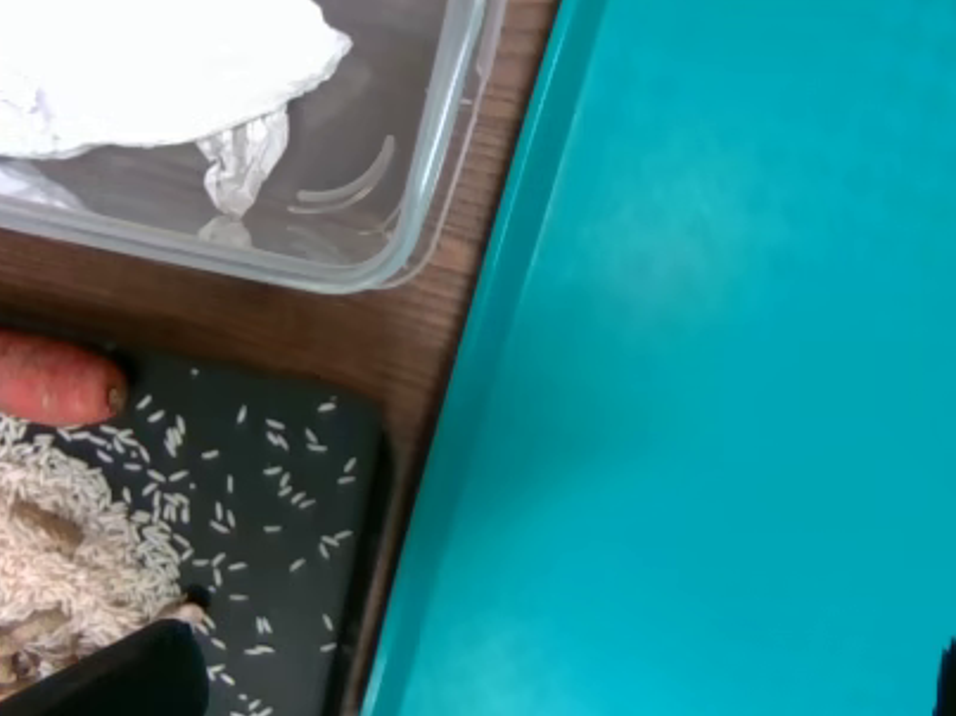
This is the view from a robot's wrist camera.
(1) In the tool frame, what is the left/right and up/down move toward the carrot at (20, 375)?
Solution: Left by 7.0 in, down by 1.2 in
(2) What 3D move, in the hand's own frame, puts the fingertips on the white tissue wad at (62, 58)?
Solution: Left by 5.8 in, up by 2.4 in, forward by 6.6 in
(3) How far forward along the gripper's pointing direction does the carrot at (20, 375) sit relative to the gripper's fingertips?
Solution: Approximately 5.9 in
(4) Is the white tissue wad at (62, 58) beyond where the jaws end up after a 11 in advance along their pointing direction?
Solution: No
